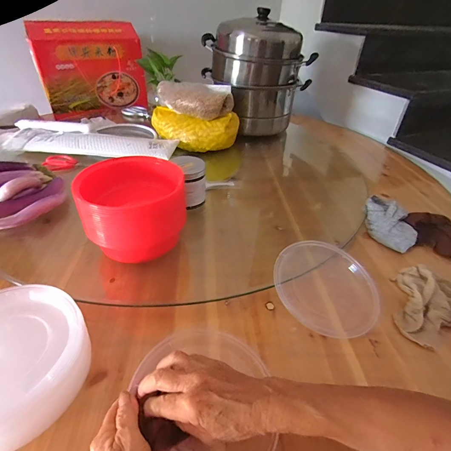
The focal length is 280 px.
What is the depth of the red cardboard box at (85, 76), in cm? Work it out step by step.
Edge pixels: (36, 69), (143, 69)
Real span ≈ 42.8 cm
Span in the image = 143 - 36 = 107 px
Distance = focal length × real span / span in the image = 280 × 42.8 / 107 = 112.0 cm
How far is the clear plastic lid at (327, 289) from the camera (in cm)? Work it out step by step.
Edge pixels: (275, 289), (377, 289)
Real span ≈ 16.9 cm
Span in the image = 377 - 275 = 102 px
Distance = focal length × real span / span in the image = 280 × 16.9 / 102 = 46.4 cm
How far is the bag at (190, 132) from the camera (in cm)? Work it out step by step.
Edge pixels: (151, 124), (238, 131)
Real span ≈ 26.2 cm
Span in the image = √((238 - 151)² + (131 - 124)²) = 87 px
Distance = focal length × real span / span in the image = 280 × 26.2 / 87 = 84.3 cm
